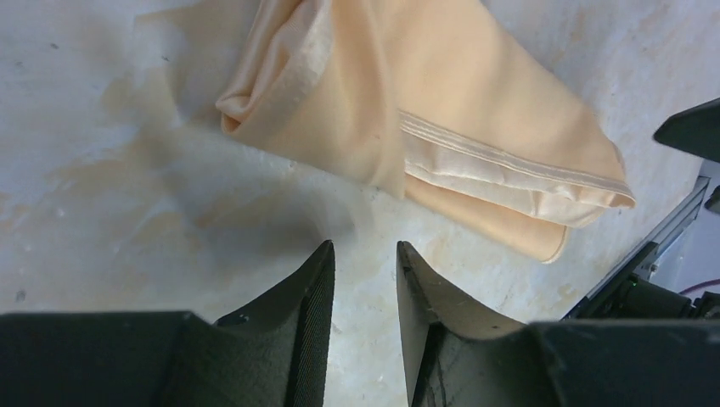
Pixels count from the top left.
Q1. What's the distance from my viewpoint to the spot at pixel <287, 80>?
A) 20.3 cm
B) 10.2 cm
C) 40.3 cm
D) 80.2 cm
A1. B

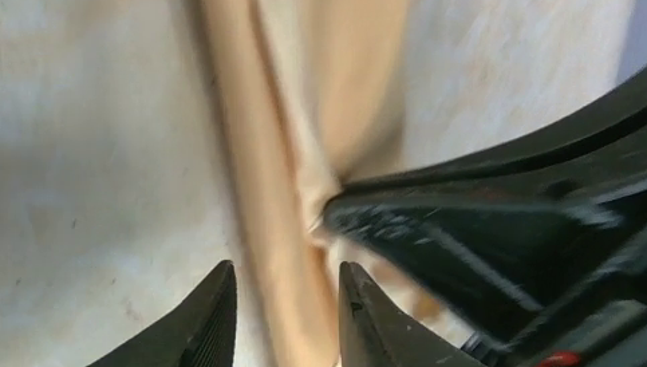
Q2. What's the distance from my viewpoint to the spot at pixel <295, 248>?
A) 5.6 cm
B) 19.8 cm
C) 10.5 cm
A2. B

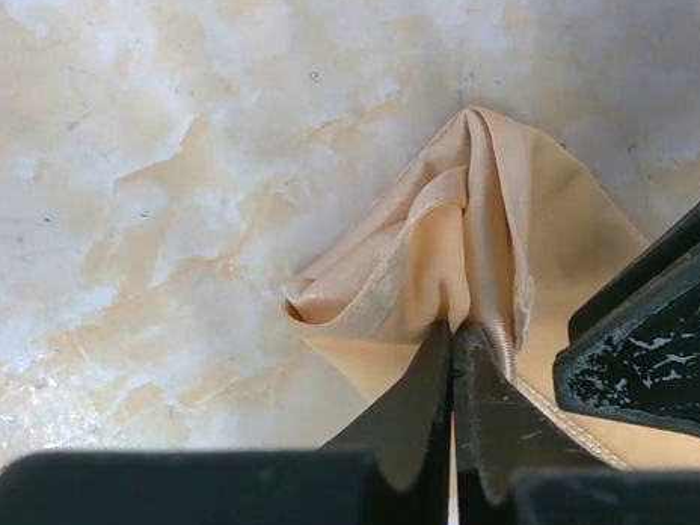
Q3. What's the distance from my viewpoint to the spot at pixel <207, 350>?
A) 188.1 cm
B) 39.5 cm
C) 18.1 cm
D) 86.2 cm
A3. C

